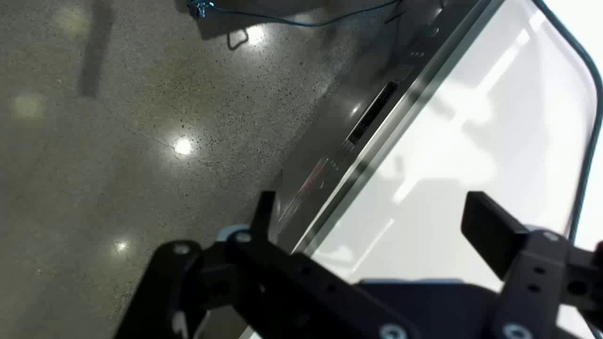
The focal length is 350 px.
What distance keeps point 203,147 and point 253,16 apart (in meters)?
0.500

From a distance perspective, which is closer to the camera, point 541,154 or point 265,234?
point 265,234

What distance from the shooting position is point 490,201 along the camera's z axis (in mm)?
145

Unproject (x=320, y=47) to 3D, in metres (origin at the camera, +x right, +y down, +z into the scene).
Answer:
(0.061, -0.438, 1.236)

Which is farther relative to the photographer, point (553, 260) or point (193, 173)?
point (193, 173)

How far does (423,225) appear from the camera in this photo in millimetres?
509

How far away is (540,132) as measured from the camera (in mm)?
487

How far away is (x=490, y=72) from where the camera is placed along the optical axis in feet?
1.507

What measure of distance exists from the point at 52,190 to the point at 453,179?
1.403 m

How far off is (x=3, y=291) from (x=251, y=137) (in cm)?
116.6

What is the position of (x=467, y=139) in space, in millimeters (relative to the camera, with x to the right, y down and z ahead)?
(227, -43, 481)

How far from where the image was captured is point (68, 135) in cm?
124.8

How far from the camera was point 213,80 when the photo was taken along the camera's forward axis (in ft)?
4.068

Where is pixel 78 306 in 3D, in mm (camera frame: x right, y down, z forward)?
(-931, 566, 1432)

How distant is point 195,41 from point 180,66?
10.2 cm

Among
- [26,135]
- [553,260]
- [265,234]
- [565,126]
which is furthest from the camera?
[26,135]

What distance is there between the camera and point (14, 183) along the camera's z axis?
1273 mm

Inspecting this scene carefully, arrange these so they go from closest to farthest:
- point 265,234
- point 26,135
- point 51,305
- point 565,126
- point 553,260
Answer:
point 553,260
point 265,234
point 565,126
point 26,135
point 51,305

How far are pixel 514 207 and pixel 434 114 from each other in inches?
7.73

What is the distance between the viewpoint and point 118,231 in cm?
135.9

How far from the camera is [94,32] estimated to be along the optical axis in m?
1.168

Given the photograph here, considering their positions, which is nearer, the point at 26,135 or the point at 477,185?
the point at 477,185

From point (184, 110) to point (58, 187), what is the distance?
1.846ft
